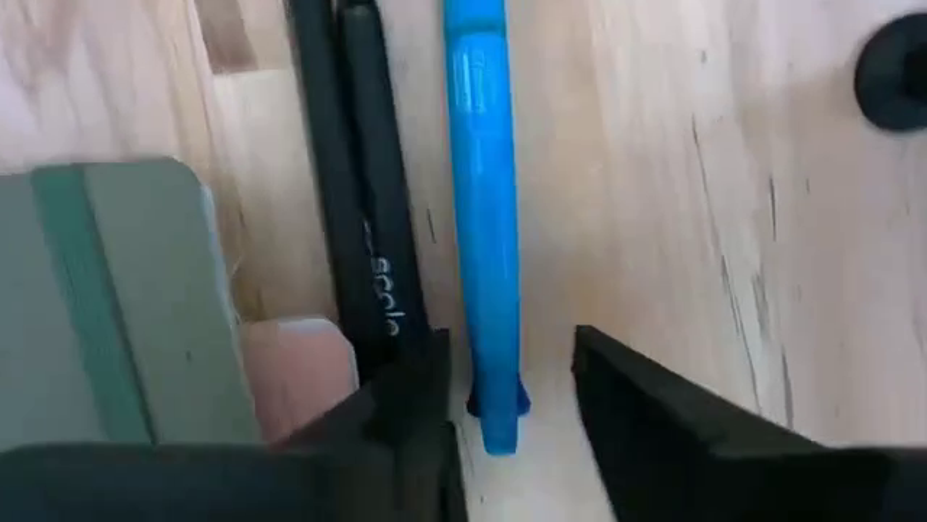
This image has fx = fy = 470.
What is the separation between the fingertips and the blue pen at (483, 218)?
The blue pen at (483, 218) is located 3.1 cm from the end effector's fingertips.
